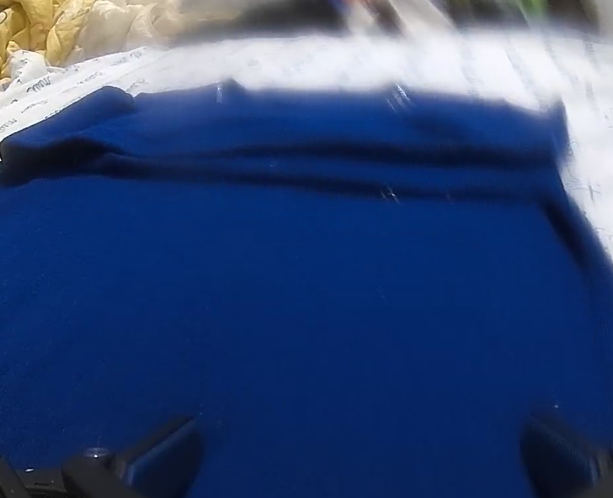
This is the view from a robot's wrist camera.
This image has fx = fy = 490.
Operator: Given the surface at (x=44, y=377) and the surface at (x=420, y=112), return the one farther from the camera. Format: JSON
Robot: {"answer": "surface at (x=420, y=112)"}
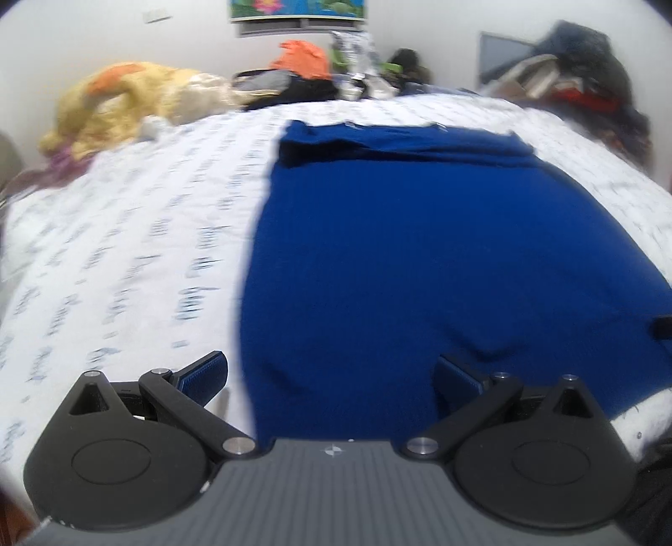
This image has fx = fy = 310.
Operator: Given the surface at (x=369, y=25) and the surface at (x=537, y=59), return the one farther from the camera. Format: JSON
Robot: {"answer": "surface at (x=369, y=25)"}
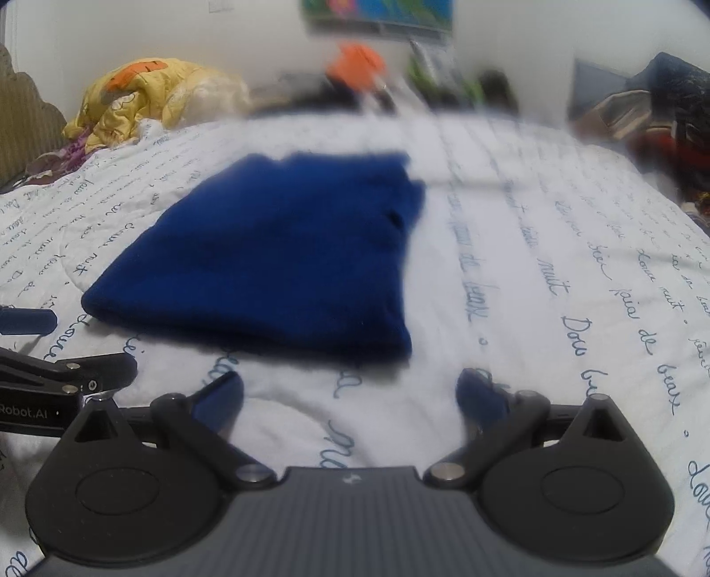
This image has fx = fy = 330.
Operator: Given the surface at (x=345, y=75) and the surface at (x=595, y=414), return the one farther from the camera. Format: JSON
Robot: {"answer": "surface at (x=345, y=75)"}
